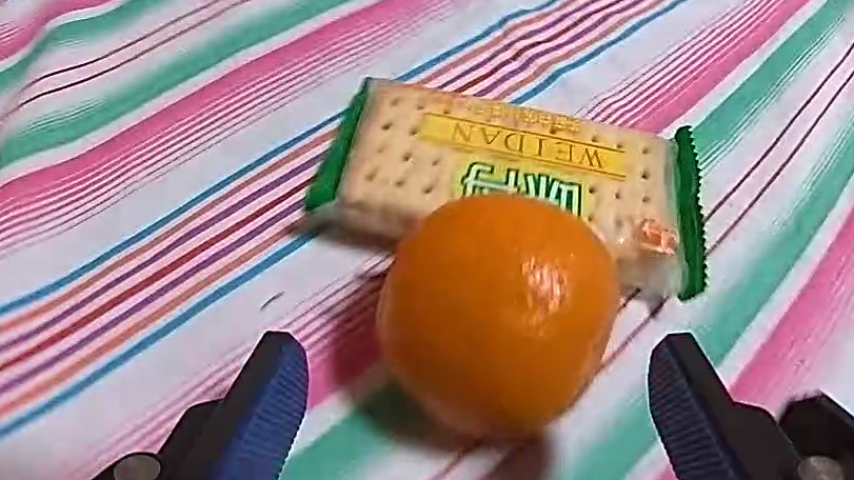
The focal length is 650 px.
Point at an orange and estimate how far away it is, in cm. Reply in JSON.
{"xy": [499, 299], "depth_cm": 11.8}
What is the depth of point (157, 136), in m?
0.18
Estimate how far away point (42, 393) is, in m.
0.13
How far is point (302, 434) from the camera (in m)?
0.14
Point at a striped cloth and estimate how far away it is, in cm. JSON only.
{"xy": [31, 238], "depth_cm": 15.0}
